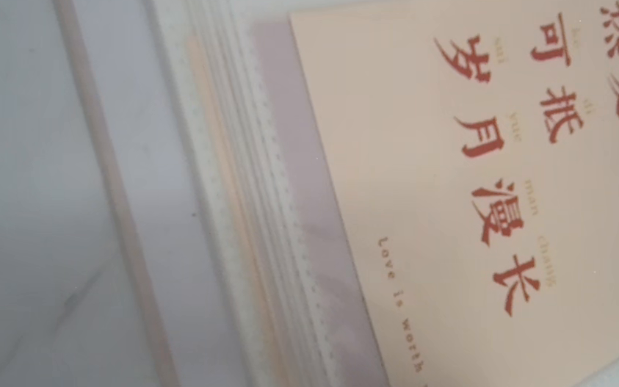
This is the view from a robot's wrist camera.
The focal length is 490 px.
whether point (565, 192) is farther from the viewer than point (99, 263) yep
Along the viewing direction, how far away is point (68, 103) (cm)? 10cm
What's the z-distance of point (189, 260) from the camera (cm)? 10cm
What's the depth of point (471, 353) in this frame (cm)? 11cm
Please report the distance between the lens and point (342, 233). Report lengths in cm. 10cm
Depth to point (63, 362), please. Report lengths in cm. 9cm
